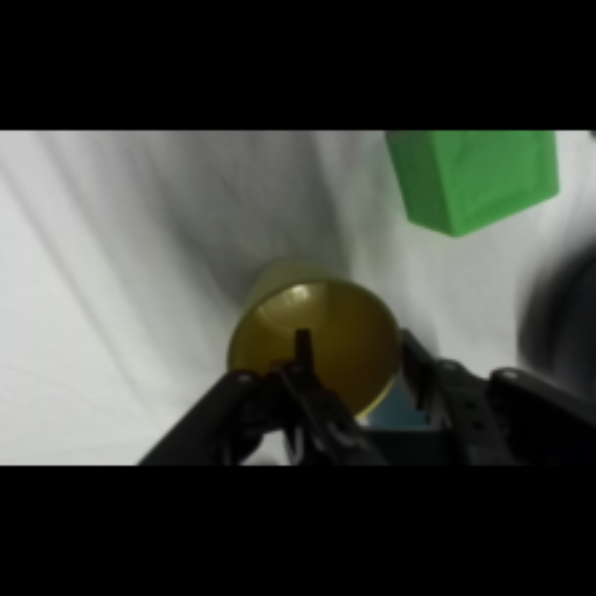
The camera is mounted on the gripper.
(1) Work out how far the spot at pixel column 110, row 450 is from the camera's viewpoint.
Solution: I'd say 24.1 cm.
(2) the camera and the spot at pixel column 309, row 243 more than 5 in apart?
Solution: yes
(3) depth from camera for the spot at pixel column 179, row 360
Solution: About 22.1 cm from the camera.
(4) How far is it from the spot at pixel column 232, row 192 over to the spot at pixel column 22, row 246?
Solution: Roughly 12.5 cm.
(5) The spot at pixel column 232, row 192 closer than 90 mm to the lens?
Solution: no
